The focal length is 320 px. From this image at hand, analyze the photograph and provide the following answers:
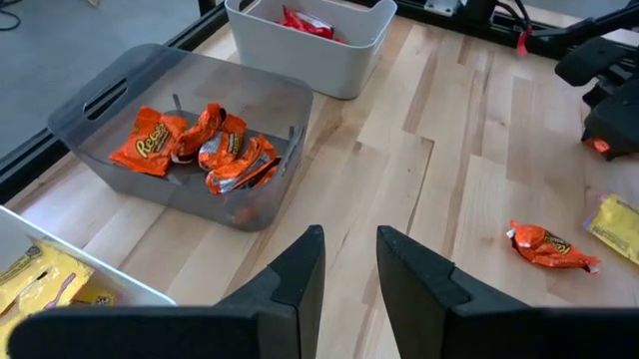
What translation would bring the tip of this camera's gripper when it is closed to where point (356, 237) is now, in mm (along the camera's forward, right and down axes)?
(199, 23, 33)

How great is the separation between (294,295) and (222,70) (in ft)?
1.019

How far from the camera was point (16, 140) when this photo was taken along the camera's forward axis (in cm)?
144.3

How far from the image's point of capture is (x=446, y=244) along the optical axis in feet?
1.024

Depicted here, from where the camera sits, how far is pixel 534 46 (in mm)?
524

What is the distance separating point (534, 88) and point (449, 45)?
0.145m

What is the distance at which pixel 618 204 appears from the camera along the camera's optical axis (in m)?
0.342

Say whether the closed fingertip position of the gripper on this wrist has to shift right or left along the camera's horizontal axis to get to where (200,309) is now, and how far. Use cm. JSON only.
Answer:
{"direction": "left", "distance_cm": 2.4}

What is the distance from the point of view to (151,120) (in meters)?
0.344

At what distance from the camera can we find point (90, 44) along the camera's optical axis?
189.9 cm

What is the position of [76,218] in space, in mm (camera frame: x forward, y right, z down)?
(297, -228, 33)

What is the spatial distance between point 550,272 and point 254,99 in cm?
33.9

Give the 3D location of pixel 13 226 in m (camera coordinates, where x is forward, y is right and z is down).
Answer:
(0.227, -0.219, 0.031)

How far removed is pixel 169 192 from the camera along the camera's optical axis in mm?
283

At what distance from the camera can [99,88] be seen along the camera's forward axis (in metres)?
0.300

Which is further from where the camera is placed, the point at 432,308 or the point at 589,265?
the point at 589,265

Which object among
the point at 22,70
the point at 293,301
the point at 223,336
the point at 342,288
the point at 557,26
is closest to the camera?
the point at 223,336

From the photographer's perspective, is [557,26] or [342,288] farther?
[557,26]

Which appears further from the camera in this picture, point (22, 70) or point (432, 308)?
point (22, 70)

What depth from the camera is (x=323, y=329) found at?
258mm

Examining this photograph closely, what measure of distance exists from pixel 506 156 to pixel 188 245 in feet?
1.210

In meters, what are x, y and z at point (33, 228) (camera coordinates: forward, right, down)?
(0.210, -0.189, 0.030)

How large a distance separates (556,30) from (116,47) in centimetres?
219.6

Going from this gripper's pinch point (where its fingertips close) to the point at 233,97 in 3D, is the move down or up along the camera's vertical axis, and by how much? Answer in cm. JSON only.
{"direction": "up", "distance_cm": 11.2}

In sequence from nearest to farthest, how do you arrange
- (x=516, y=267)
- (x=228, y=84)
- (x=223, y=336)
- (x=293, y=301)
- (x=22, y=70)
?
(x=223, y=336) → (x=293, y=301) → (x=516, y=267) → (x=228, y=84) → (x=22, y=70)

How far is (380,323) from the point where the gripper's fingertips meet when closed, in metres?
0.187

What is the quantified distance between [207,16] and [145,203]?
32.6 centimetres
